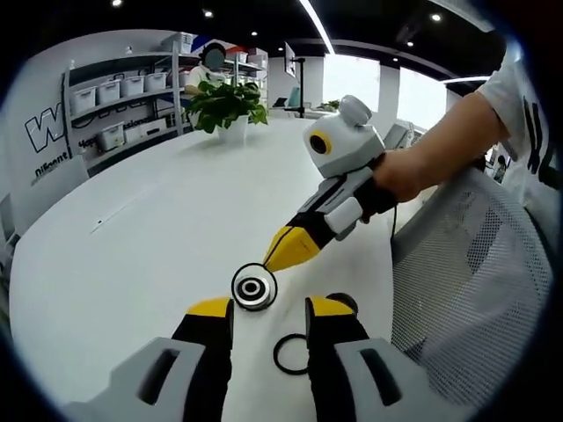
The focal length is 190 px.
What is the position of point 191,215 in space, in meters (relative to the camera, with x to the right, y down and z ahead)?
(-0.167, 0.003, 0.328)

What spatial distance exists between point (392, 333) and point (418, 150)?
0.220 metres

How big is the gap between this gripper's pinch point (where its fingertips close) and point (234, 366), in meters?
0.101

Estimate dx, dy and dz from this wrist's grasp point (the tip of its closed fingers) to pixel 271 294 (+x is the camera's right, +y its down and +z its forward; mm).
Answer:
(-13, 35, 90)

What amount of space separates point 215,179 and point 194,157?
25.7cm

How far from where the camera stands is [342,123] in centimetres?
16.2

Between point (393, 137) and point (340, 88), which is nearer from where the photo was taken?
point (393, 137)

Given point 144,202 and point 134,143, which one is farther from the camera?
point 134,143

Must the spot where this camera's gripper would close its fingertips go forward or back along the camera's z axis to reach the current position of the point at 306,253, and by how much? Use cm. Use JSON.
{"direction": "forward", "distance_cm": 3.7}

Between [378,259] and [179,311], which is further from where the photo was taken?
[378,259]

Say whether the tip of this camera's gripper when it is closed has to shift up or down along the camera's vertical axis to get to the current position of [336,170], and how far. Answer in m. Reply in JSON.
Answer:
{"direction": "up", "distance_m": 0.106}

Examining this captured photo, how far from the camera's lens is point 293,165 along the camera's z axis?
53.8 cm

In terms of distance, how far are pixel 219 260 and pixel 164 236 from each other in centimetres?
12.4

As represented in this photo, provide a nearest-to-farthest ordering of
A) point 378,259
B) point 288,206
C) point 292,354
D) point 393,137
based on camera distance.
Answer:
point 292,354, point 378,259, point 288,206, point 393,137

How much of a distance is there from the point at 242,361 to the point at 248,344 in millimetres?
21

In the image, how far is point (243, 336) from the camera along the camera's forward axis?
6.31 inches

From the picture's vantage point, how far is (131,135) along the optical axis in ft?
5.139

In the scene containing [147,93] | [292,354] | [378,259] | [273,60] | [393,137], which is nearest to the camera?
[292,354]

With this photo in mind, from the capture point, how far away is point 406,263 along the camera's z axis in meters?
0.231

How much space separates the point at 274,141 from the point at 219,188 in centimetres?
48.5

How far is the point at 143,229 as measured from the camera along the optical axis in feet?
0.946

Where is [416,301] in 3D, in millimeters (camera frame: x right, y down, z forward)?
(177, 113, 171)

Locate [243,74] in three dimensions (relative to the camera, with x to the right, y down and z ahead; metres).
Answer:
(-0.814, -3.185, 3.319)

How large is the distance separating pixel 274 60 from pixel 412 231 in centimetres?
584.1

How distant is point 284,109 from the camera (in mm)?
1813

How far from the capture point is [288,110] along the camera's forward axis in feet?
6.033

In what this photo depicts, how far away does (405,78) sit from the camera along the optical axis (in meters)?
2.985
